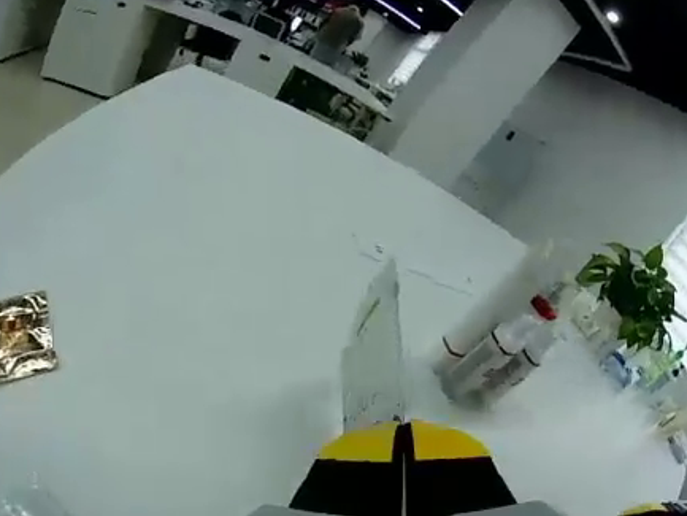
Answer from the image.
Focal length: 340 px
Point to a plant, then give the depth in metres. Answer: 633,294, 0.68 m
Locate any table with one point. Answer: 194,234
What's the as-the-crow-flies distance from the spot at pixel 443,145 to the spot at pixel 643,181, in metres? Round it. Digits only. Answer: 1.77
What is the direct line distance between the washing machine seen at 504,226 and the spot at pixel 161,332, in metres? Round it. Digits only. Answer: washing machine not found
